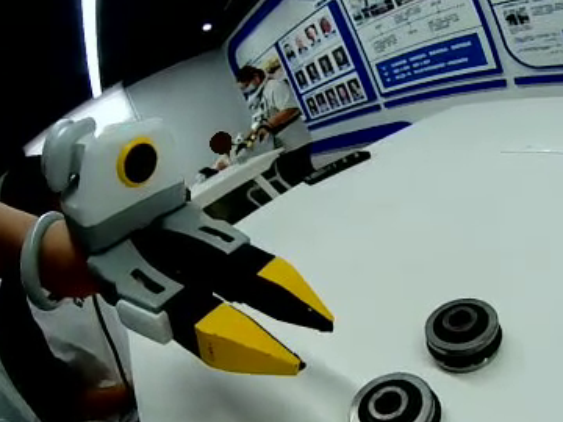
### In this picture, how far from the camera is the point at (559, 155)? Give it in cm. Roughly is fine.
33 cm

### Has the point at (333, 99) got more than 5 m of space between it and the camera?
no

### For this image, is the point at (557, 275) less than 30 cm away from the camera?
yes

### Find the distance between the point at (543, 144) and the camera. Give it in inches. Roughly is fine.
15 in

